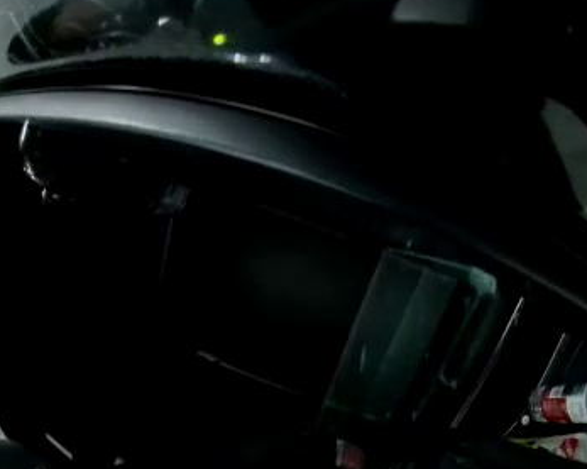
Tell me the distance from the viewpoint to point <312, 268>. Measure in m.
~0.404 metres
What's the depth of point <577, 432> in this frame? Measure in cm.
~13.5 centimetres
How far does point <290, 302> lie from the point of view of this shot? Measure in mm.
~414 millimetres
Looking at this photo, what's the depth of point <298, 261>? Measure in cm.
~40.9 centimetres
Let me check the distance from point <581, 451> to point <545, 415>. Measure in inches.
~3.8 inches
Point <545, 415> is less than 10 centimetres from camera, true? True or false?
False
